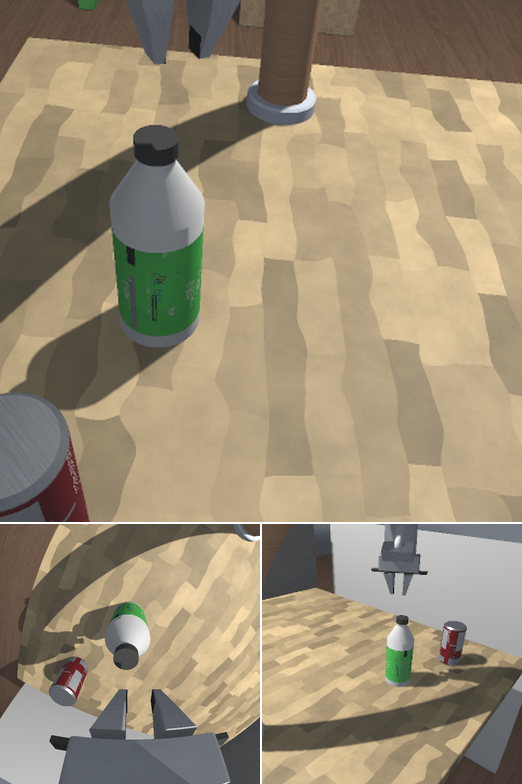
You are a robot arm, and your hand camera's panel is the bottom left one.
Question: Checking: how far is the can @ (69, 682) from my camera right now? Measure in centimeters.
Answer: The can @ (69, 682) lies at roughly 30.8 centimeters from the camera.

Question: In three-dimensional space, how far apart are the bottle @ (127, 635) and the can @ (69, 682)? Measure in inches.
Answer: The actual distance between the bottle @ (127, 635) and the can @ (69, 682) is close to 7.4 inches.

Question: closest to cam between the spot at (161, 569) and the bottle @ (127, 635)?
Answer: Comparing the spot at (161, 569) with the bottle @ (127, 635), the nearer to the camera is the bottle @ (127, 635).

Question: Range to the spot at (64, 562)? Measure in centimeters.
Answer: The estimated depth of the spot at (64, 562) from the camera is 27.6 centimeters.

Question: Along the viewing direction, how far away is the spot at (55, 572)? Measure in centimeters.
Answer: Relative to the camera, the spot at (55, 572) sits at a depth of 28.5 centimeters.

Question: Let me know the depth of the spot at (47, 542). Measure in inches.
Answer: The spot at (47, 542) appears at a camera distance of 29.9 inches.

